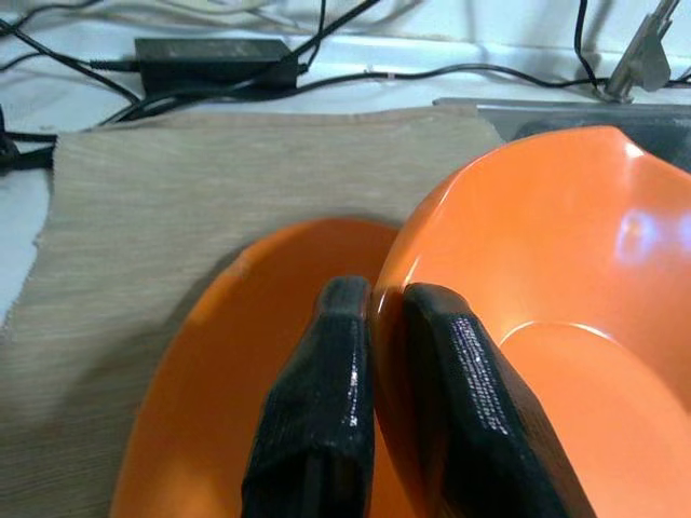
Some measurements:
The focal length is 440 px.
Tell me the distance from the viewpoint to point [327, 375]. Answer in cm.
It's 6.3 cm away.
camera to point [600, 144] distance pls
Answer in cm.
Depth: 17.2 cm.
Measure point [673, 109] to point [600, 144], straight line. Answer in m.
Around 0.482 m, point to point.
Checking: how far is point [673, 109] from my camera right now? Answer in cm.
Looks like 52.9 cm.
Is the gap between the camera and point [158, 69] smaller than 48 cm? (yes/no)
Yes.
